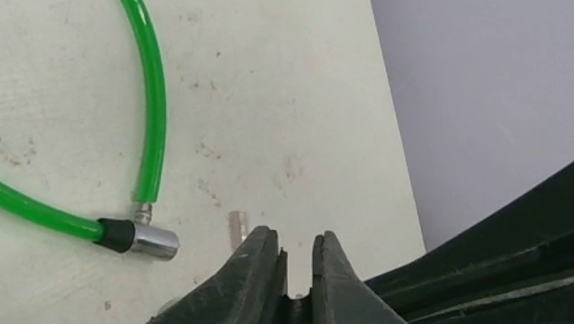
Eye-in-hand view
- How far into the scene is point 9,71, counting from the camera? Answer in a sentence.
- That's 33.3 cm.
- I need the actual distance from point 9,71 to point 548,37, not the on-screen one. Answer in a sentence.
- They're about 59.0 cm apart.
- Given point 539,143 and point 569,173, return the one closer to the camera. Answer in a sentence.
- Point 569,173 is the nearer one.
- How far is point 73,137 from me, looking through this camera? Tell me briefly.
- Depth: 36.0 cm.
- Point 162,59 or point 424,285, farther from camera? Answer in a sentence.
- Point 162,59, it's more distant.
